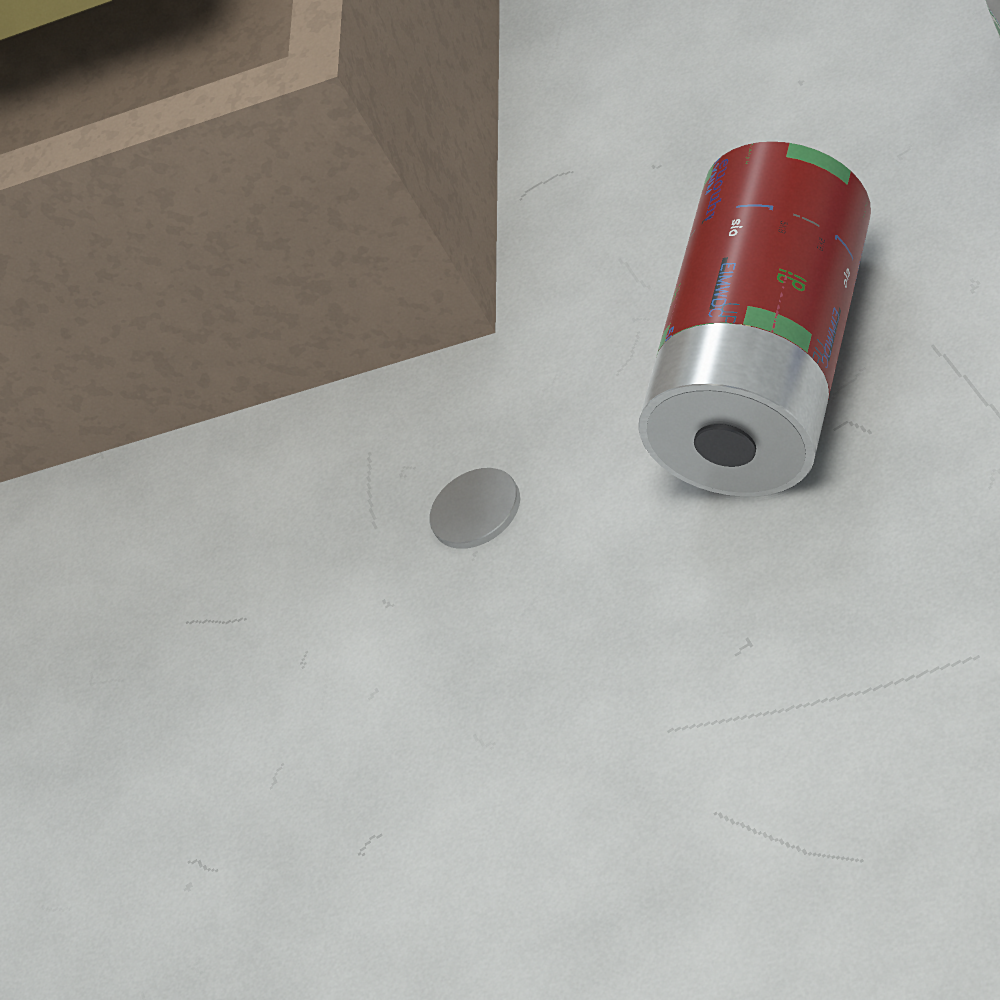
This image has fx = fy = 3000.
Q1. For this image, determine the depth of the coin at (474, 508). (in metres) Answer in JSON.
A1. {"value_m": 0.588}

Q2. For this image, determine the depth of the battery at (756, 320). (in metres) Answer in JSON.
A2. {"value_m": 0.546}

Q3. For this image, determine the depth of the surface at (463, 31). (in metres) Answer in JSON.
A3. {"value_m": 0.658}

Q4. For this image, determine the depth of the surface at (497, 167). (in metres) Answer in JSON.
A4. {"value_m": 0.654}

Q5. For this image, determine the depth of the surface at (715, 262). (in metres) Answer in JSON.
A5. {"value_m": 0.557}

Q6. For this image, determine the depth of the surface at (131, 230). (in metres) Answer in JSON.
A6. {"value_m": 0.600}

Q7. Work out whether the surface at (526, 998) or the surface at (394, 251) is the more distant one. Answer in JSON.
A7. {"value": "surface at (394, 251)"}

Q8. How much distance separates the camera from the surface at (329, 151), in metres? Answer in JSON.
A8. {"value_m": 0.583}

